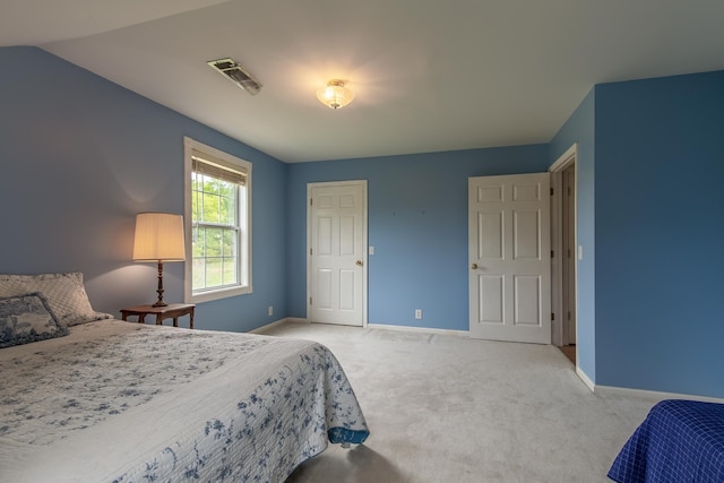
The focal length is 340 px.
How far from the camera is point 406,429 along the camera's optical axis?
2.05 metres

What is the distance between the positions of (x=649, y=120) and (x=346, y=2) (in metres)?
2.37

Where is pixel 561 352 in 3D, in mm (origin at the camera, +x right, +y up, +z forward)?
(2124, -1179, 3564)

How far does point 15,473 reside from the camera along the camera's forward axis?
2.25 ft

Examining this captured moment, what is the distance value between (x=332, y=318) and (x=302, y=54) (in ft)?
11.5

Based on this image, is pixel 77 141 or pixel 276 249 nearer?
pixel 77 141

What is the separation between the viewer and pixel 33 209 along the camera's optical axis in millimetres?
2070

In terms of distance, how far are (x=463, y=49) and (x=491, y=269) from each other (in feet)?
8.68

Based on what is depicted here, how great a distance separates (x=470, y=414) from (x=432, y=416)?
257 millimetres

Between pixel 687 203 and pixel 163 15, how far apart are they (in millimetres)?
3534

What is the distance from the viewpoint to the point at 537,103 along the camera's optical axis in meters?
2.93

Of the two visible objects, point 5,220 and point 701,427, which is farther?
point 5,220

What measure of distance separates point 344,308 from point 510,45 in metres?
3.60

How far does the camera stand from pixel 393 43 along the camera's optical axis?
2049mm

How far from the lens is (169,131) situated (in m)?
3.04

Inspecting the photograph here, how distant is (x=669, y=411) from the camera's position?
1.22 metres

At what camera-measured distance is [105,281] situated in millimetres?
2492

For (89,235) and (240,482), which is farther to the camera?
(89,235)

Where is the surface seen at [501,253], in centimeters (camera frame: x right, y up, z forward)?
(167, -15, 401)

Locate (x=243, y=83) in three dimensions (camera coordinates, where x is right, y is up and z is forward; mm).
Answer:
(-874, 1171, 2479)

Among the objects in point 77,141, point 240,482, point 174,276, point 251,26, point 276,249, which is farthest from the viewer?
point 276,249

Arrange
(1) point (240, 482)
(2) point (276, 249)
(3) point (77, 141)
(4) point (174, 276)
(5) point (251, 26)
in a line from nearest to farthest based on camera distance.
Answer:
1. (1) point (240, 482)
2. (5) point (251, 26)
3. (3) point (77, 141)
4. (4) point (174, 276)
5. (2) point (276, 249)

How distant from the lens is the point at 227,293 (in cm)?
373
